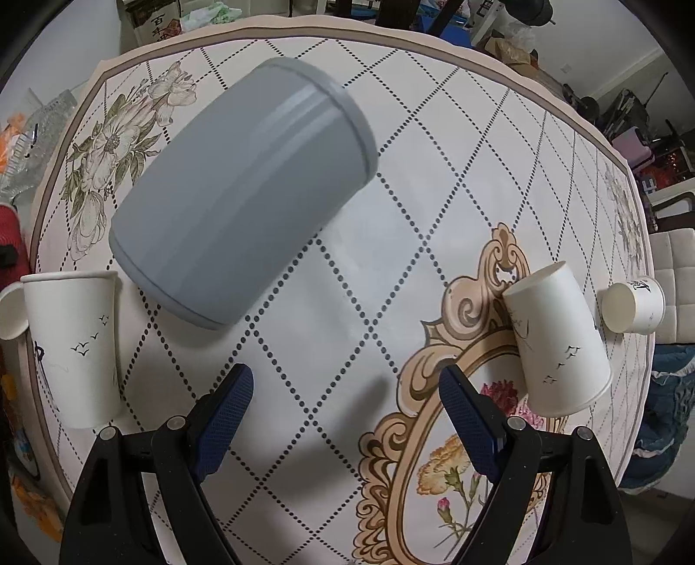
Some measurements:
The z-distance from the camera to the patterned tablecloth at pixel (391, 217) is 156 mm.
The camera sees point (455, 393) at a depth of 95 mm.
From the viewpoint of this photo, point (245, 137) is 71 mm away.
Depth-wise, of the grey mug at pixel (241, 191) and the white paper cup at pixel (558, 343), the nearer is the grey mug.
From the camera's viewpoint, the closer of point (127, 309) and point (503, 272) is point (127, 309).
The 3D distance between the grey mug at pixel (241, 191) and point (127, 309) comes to 126 mm.
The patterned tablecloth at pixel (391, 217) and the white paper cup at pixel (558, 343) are 135 mm apart.
